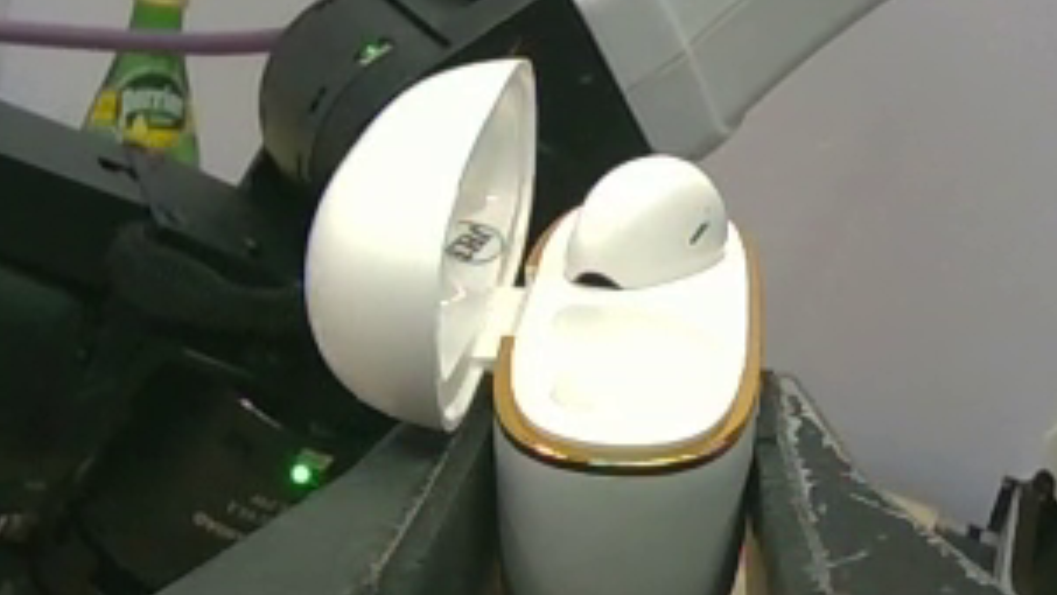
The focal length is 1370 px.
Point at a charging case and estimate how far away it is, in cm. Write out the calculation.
Position in the image: (624, 386)
Edge pixels: (393, 105), (734, 576)
Size in the image = √((734 − 393)² + (576 − 105)²) = 581 px
Actual size ≈ 5.3 cm
Distance from the camera = focal length × actual size / size in the image = 1370 × 5.3 / 581 = 12.5 cm
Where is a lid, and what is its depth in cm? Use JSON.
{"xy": [421, 218], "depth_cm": 11.7}
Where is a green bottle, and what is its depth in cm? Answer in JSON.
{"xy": [141, 106], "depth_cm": 70.3}
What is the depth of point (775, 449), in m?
0.117
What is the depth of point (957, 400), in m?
0.798
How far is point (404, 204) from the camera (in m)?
0.118
